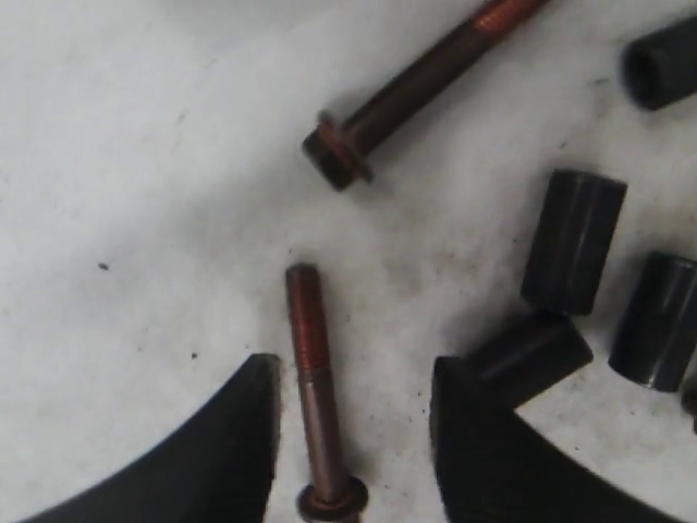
Of the spot at (242, 444) and the spot at (25, 160), the more remote from the camera is the spot at (25, 160).
From the viewpoint of this photo, the spot at (502, 179) is 14.5 cm away.
The distance between the lens and the spot at (5, 221) is 14.2 cm.
The estimated depth of the spot at (54, 236) from the camera is 14.3 cm.
The spot at (240, 17) has a depth from the camera of 13.3 cm.
The range from the camera to the spot at (417, 373) is 15.6 cm.
